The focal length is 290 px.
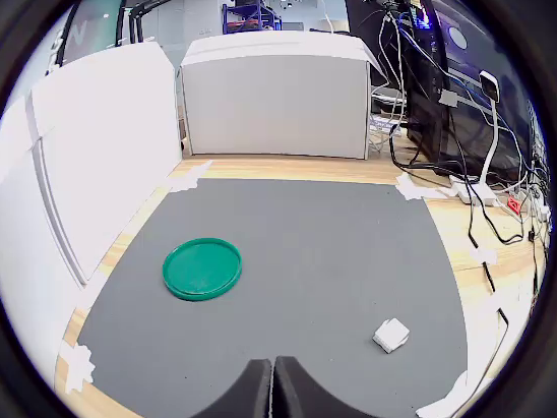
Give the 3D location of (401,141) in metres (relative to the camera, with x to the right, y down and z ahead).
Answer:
(0.282, -0.152, 0.578)

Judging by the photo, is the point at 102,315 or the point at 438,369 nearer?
the point at 438,369

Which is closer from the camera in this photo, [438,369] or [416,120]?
[438,369]

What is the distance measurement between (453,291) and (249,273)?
0.738 feet

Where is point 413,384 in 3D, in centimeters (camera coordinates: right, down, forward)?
(11.3, 14.4, 15.0)

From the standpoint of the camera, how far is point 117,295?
0.817ft

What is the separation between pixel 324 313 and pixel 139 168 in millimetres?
331

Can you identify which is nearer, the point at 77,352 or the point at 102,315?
the point at 77,352

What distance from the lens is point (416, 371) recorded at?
0.161 m

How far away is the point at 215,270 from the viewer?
28.1 cm

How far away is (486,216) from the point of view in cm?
32.3

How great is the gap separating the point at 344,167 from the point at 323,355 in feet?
1.107

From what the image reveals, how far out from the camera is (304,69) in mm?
413

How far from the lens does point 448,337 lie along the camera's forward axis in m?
0.181

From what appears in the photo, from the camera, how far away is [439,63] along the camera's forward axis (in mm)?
333

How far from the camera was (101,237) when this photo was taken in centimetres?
29.7

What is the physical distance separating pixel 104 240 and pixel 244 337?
0.741 ft

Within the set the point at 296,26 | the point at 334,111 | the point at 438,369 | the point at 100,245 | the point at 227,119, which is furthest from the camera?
the point at 296,26

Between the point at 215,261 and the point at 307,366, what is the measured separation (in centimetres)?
15.1

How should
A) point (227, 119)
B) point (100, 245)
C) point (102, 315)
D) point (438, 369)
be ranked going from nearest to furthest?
point (438, 369)
point (102, 315)
point (100, 245)
point (227, 119)

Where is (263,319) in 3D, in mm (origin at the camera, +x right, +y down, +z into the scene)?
(-12, 96, 233)

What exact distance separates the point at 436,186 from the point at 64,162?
21.12 inches

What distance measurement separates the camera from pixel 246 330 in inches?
8.81
